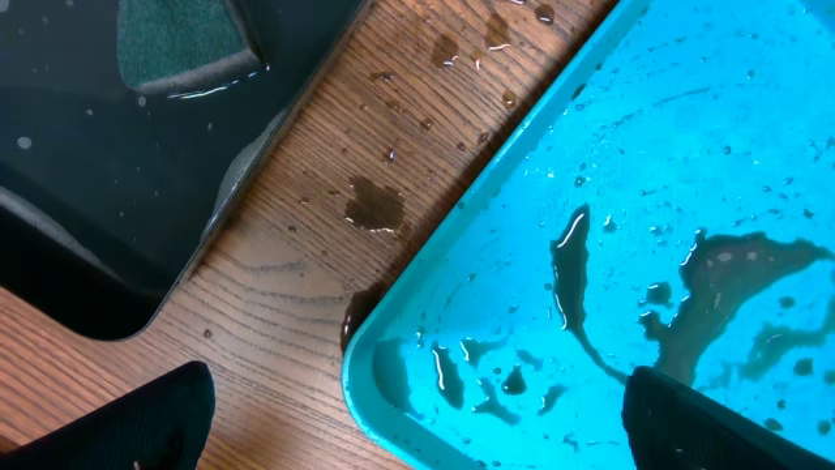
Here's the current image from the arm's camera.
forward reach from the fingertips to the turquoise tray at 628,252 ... 11.4 cm
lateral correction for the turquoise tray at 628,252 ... right
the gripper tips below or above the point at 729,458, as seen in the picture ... above
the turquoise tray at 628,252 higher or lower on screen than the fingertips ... higher
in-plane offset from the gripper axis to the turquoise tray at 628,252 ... right by 10.4 cm / down by 2.8 cm
